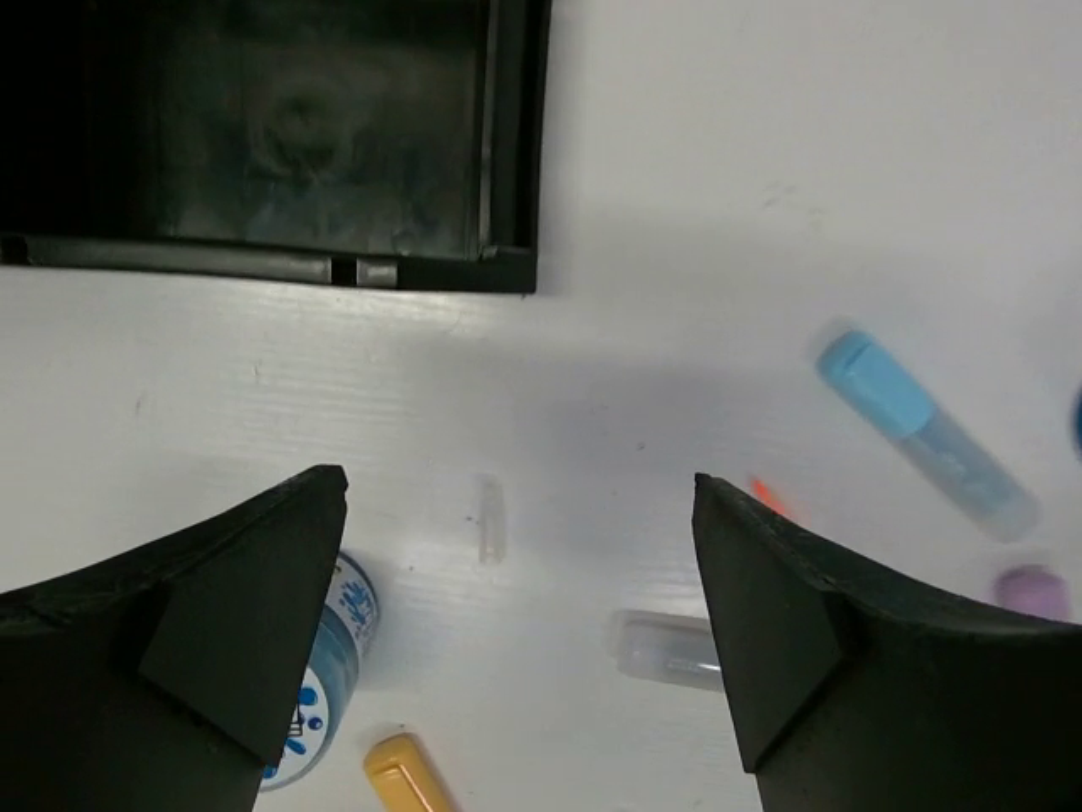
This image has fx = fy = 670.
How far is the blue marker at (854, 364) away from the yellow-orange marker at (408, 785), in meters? 0.261m
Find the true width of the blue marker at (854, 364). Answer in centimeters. 2.3cm
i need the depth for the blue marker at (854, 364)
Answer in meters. 0.262m
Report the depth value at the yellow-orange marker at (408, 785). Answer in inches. 11.4in
